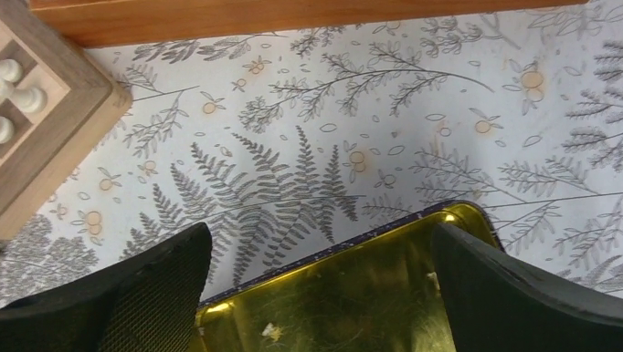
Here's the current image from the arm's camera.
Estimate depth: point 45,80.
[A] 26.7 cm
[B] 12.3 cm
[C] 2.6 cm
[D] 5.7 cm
A
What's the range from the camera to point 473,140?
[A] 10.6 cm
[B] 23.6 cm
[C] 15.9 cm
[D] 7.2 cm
B
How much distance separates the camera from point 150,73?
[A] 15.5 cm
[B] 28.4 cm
B
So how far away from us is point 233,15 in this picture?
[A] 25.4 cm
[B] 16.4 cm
A
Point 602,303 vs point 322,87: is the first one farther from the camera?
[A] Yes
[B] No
B
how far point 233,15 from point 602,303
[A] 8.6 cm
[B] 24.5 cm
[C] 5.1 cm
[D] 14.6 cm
B
